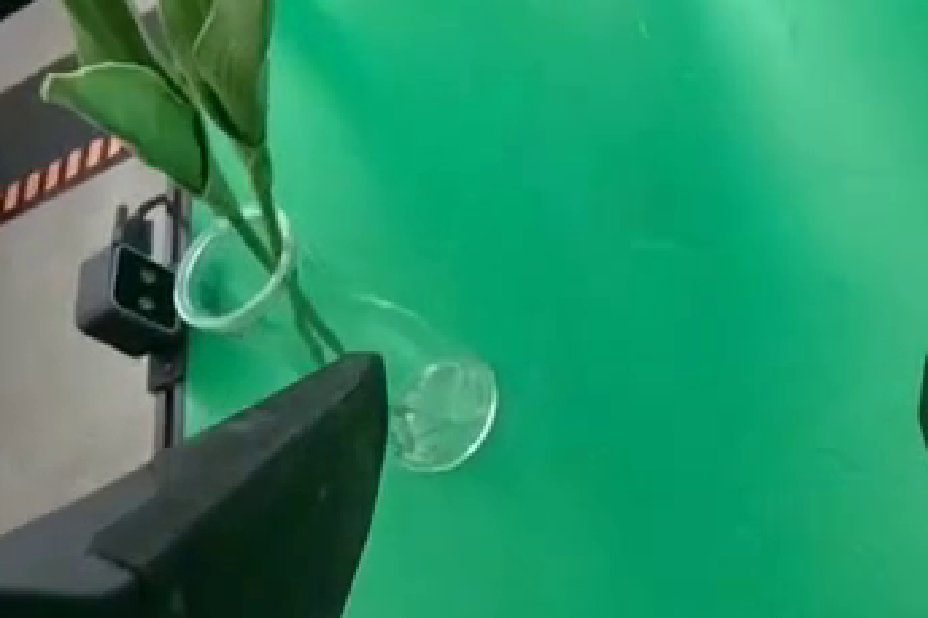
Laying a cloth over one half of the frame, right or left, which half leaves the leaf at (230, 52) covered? left
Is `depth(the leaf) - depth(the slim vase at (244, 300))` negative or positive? negative
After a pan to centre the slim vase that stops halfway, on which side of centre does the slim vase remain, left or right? left
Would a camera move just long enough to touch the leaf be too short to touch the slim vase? yes
